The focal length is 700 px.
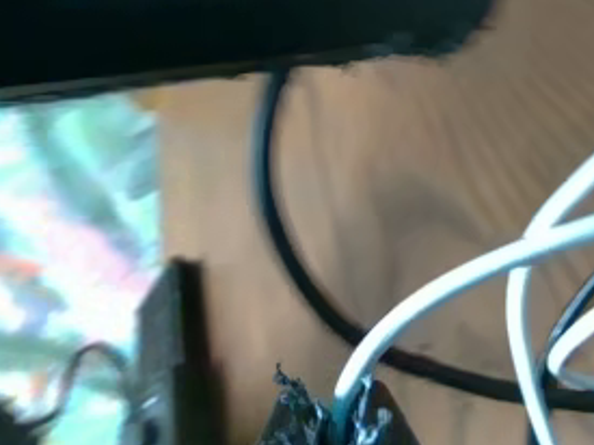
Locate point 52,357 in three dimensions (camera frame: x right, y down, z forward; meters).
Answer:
(-0.357, 0.197, 1.051)

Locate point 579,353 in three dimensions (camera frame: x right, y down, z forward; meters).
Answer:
(0.086, 0.039, 0.212)

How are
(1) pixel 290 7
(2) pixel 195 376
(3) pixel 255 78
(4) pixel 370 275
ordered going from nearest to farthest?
(1) pixel 290 7 < (4) pixel 370 275 < (2) pixel 195 376 < (3) pixel 255 78

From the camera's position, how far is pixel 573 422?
0.205 meters

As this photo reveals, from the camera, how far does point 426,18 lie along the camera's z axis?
0.096 m

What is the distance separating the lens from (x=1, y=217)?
910mm

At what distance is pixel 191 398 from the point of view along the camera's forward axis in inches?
16.16

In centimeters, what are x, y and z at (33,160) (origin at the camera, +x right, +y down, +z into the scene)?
(-32.4, -7.7, 87.1)

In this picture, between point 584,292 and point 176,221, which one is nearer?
point 584,292

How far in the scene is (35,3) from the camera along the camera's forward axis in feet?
0.265

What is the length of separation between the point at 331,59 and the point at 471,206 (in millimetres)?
191

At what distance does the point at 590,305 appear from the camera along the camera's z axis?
0.211 m

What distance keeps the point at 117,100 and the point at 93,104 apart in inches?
1.13

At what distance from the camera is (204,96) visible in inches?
25.93

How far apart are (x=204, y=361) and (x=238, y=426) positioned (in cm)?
7.0

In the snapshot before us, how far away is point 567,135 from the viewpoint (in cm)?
24.6

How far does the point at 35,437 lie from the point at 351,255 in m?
0.173

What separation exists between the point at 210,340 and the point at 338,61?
0.366 metres

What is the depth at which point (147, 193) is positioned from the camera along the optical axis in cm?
92.2

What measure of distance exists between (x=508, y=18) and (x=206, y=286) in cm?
27.6

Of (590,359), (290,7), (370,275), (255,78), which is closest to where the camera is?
(290,7)

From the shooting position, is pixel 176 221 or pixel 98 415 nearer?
pixel 98 415
